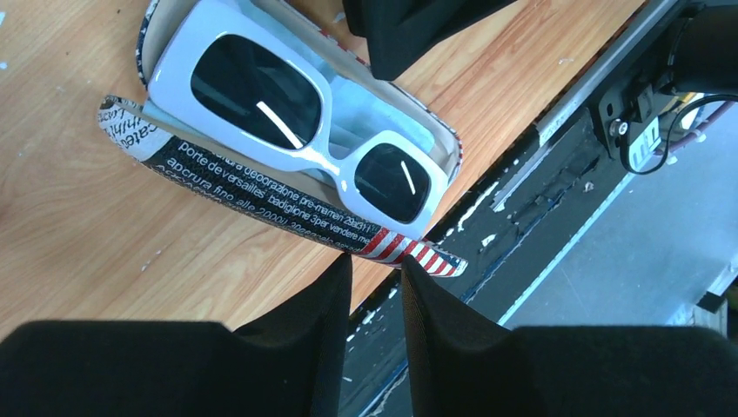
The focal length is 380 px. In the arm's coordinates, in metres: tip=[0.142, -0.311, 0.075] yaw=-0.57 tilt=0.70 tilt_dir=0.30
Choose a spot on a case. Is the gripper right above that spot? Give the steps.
Case: at (285, 199)
Where the gripper would land: (373, 258)
Gap right in the picture ≈ -0.035 m
Gap up in the picture ≈ 0.032 m
Picture right, in the arm's axes = (cos(yaw), sin(yaw)) = (cos(-0.57), sin(-0.57)) = (0.842, -0.540)
Picture up, in the arm's axes = (-sin(yaw), cos(yaw)) = (0.540, 0.842)
Move = gap right × picture right + gap up × picture up = -0.035 × (0.842, -0.540) + 0.032 × (0.540, 0.842) = (-0.012, 0.046) m
New position = tip + move = (0.142, -0.311) + (-0.012, 0.046) = (0.130, -0.265) m
Distance to move = √((-0.012)² + 0.046²) = 0.048 m
Lined up (within 0.02 m)? 0.048 ≥ 0.02, so no
